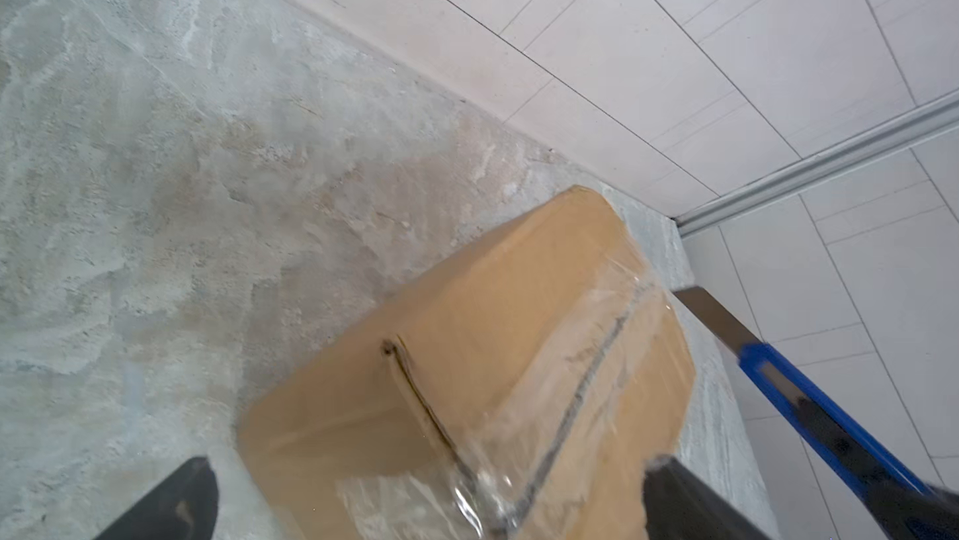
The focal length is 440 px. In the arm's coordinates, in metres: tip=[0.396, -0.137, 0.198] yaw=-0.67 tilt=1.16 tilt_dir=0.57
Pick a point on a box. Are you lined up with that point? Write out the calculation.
Box: pixel (447, 454)
Spot straight below the gripper: (193, 519)
Offset right in the picture ≈ 0.024 m
Offset up in the picture ≈ 0.010 m
Picture right, in the arm's axes = (cos(yaw), sin(yaw)) = (cos(-0.67), sin(-0.67)) = (0.784, -0.621)
Picture up, in the arm's axes = (-sin(yaw), cos(yaw)) = (0.621, 0.784)
Move = offset right × picture right + offset up × picture up = 0.024 × (0.784, -0.621) + 0.010 × (0.621, 0.784) = (0.025, -0.007) m
Goal = tip + move = (0.396, -0.137) + (0.025, -0.007) = (0.421, -0.144) m
Distance to move = √(0.025² + (-0.007)²) = 0.026 m
Lined up (within 0.02 m)? 0.026 ≥ 0.02, so no
